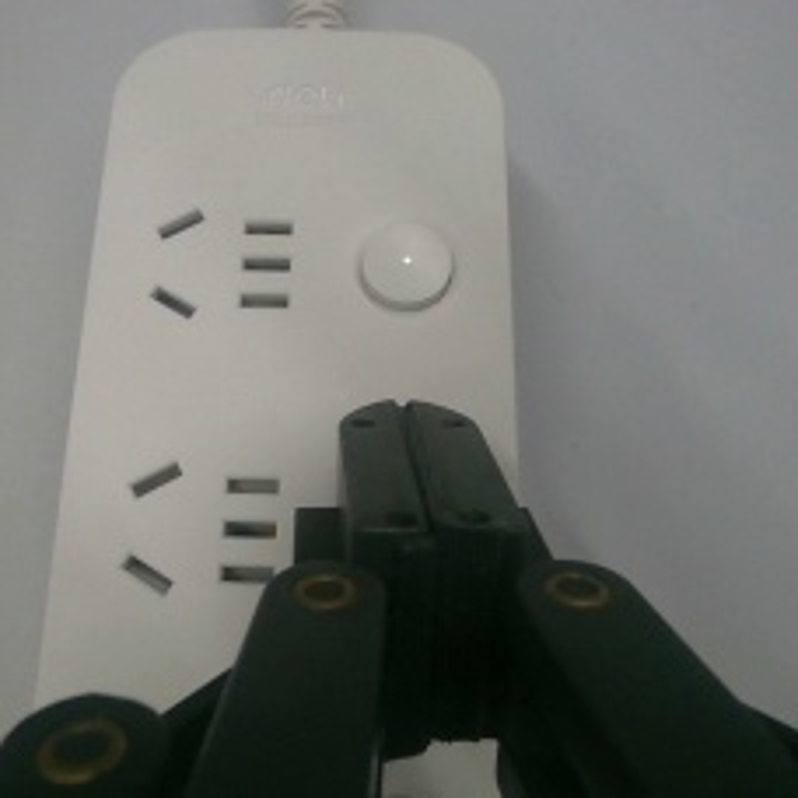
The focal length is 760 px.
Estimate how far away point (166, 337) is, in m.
0.119
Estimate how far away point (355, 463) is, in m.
0.083
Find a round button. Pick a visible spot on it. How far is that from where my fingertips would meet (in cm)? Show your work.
Where the fingertips would meet: at (377, 464), depth ≈ 11.2 cm
Round button: at (407, 253), depth ≈ 12.1 cm
Ahead = object depth − fingertip depth = 12.1 − 11.2 = 0.9 cm
Right of the fingertips ≈ 0.5 cm
Down from the fingertips ≈ -3.3 cm
Distance = √(ahead² + right² + down²) = √(0.9² + 0.5² + (-3.3)²) = 3.5 cm
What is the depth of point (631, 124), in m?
0.166
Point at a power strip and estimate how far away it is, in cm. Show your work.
Pixel: (299, 288)
Edges: (83, 350), (513, 404)
Size in pixels = √((513 − 83)² + (404 − 350)²) = 433 px
Actual size ≈ 6.7 cm
Distance = focal length × actual size / size in pixels = 760 × 6.7 / 433 = 11.8 cm
